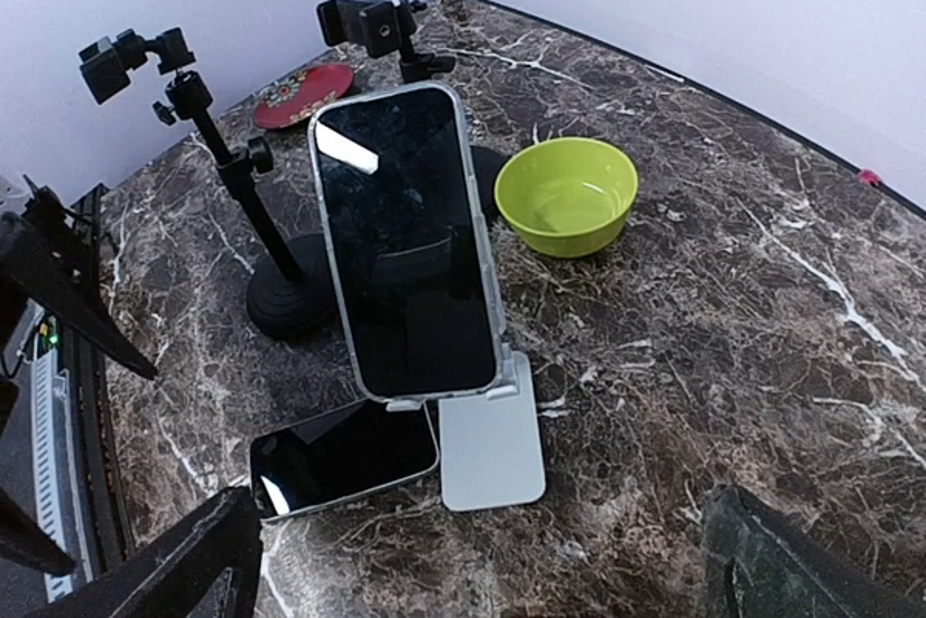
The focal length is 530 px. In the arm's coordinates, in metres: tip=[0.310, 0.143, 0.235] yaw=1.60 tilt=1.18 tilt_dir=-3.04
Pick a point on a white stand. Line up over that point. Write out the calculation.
White stand: pixel (491, 448)
Spot straight below the gripper: (558, 603)
Offset right in the picture ≈ -0.037 m
Offset up in the picture ≈ 0.102 m
Picture right, in the arm's axes = (cos(yaw), sin(yaw)) = (cos(1.60), sin(1.60)) = (-0.029, 1.000)
Picture up, in the arm's axes = (-sin(yaw), cos(yaw)) = (-1.000, -0.029)
Move = offset right * picture right + offset up * picture up = -0.037 * (-0.029, 1.000) + 0.102 * (-1.000, -0.029) = (-0.101, -0.040) m
New position = tip + move = (0.310, 0.143) + (-0.101, -0.040) = (0.209, 0.103) m
Distance to move = sqrt((-0.101)^2 + (-0.040)^2) = 0.109 m
Lined up already (within 0.02 m)? 0.109 >= 0.02, so no
